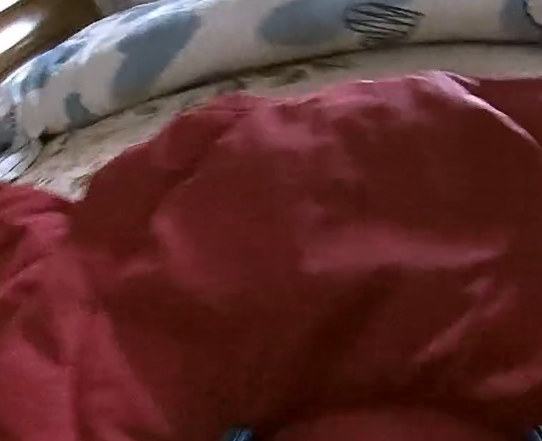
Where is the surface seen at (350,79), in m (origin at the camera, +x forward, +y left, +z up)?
(0.531, -0.090, 0.179)

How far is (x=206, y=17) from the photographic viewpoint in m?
0.683

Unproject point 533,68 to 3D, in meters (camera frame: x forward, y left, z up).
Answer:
(0.423, -0.282, 0.190)

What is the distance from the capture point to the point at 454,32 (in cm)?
52.0

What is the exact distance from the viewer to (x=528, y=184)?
0.388ft

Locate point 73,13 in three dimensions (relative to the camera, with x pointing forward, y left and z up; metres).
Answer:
(1.408, 0.774, 0.789)

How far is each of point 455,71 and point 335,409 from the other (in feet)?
1.499

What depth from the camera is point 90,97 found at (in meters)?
0.825

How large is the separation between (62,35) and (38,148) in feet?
2.421

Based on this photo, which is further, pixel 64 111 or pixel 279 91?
pixel 64 111

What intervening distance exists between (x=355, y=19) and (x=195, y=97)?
27.4 centimetres

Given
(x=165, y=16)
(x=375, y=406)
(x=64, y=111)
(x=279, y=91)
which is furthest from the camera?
(x=64, y=111)

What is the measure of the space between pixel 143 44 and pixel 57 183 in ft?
0.950

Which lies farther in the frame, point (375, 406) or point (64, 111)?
point (64, 111)

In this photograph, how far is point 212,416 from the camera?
126mm

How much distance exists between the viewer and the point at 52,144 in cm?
87.8

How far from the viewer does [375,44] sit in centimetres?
57.5

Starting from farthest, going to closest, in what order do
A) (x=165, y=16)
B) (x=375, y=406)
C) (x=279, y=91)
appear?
(x=165, y=16) > (x=279, y=91) > (x=375, y=406)

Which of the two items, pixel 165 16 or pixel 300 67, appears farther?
pixel 165 16

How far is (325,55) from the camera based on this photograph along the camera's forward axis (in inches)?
24.82

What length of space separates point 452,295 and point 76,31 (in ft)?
5.557

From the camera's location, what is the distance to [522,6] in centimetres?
46.1

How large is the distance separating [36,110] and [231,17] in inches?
21.44
